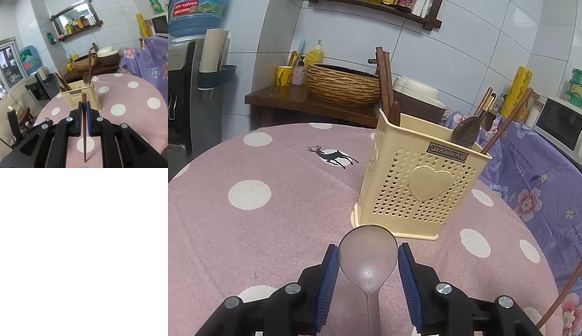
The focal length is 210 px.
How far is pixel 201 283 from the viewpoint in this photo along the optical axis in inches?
5.28

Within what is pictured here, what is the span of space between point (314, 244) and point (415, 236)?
0.144 m

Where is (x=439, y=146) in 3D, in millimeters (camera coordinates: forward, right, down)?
(216, 68, -24)

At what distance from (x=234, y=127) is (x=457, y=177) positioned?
98.8 cm

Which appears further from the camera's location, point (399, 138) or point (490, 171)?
point (490, 171)

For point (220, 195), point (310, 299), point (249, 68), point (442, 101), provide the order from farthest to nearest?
point (442, 101)
point (249, 68)
point (220, 195)
point (310, 299)

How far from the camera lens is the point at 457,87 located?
3.872 ft

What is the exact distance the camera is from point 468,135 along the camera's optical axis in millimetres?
262

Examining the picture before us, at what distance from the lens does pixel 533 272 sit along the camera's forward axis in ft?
0.949

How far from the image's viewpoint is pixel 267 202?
10.58 inches

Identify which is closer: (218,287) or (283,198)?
(218,287)

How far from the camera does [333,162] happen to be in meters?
0.414

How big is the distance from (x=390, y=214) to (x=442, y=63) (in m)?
1.157

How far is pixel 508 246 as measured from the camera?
0.339 m

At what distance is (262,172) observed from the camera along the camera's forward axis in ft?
1.067

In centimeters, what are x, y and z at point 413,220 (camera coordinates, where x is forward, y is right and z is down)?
(27.5, 5.3, 7.0)

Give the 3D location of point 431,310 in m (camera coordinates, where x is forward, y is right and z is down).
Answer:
(0.060, 0.021, 0.050)

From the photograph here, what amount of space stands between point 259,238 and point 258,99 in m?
0.705

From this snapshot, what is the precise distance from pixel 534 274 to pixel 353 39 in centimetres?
126.4

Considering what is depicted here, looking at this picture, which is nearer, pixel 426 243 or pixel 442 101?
pixel 426 243

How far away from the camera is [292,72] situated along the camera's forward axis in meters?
0.960

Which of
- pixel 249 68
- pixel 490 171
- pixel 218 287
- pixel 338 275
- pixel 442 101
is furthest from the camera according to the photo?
pixel 442 101

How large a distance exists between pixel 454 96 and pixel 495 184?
23.56 inches
